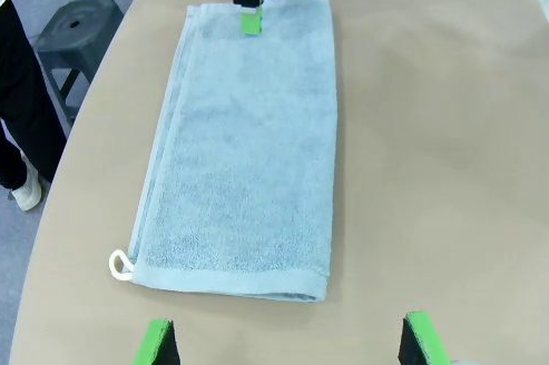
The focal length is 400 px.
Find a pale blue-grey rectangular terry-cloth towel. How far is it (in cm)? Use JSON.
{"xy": [234, 218], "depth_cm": 34.6}
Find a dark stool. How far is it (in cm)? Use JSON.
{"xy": [75, 38], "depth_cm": 109.0}
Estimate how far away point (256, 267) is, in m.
0.329
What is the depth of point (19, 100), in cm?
81.2
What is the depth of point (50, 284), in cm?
32.4
